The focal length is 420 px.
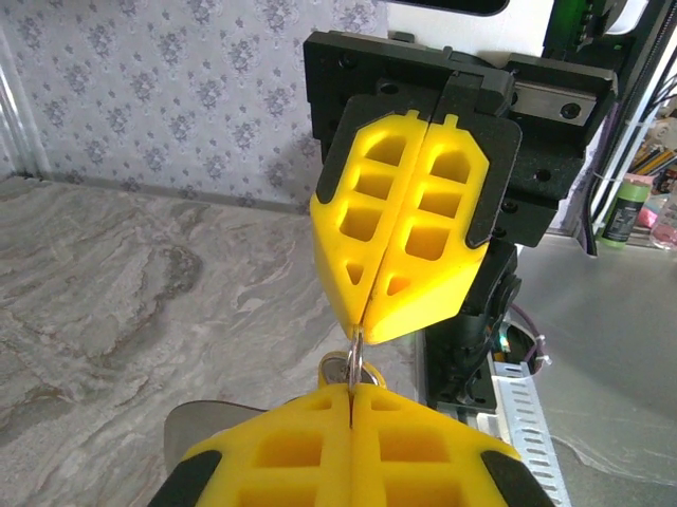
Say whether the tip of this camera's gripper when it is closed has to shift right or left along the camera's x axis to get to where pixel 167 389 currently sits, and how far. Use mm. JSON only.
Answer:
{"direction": "left", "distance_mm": 174}

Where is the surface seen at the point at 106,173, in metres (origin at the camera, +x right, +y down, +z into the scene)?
(-0.460, -0.156, 0.799)

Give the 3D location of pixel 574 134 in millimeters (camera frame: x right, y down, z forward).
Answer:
(78, -41, 140)

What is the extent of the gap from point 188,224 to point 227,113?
0.21 m

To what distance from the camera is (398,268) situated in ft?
0.36

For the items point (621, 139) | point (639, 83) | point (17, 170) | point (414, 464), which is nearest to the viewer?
point (414, 464)

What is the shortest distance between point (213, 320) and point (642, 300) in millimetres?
592

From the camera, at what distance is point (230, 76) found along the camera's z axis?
671 millimetres

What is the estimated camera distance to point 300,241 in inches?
25.19

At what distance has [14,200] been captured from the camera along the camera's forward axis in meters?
0.67

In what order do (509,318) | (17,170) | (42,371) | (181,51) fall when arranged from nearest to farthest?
1. (42,371)
2. (509,318)
3. (181,51)
4. (17,170)

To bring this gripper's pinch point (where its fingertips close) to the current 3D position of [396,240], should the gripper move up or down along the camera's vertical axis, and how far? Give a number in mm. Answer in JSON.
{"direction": "up", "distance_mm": 39}

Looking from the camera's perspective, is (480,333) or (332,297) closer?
(332,297)

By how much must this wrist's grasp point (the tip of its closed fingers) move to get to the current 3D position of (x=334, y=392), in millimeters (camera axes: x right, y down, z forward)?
(-3, -7, -9)

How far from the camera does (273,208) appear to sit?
79.6cm

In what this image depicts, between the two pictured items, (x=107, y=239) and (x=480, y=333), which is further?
(x=107, y=239)

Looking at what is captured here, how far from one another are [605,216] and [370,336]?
0.72 meters

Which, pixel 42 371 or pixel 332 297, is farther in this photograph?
pixel 42 371

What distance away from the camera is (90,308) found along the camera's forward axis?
48.3 cm

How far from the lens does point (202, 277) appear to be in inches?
21.60

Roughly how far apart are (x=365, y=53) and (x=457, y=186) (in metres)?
0.06

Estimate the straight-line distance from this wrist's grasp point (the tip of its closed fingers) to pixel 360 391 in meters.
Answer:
0.01

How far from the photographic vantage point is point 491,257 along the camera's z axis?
0.38m

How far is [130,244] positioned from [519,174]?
0.58m

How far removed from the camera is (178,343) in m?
0.45

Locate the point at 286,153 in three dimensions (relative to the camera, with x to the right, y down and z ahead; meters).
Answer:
(-0.101, -0.177, 0.732)

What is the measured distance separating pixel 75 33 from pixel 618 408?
917 mm
